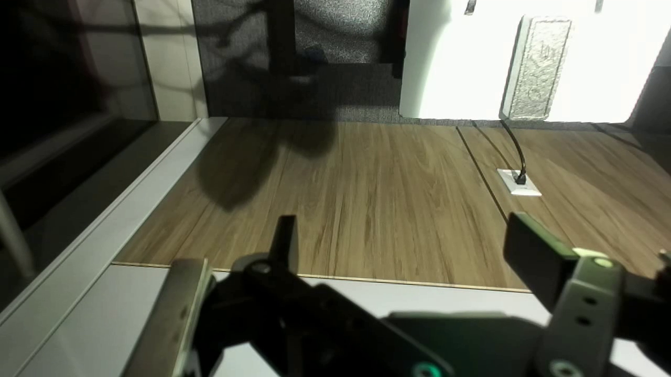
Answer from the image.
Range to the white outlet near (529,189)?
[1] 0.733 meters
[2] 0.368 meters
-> 1
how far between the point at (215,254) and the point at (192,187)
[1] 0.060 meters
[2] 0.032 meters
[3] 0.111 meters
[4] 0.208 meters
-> 4
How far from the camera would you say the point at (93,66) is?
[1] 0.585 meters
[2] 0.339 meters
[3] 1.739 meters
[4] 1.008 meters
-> 4
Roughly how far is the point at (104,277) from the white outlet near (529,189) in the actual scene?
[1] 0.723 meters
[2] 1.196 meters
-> 1
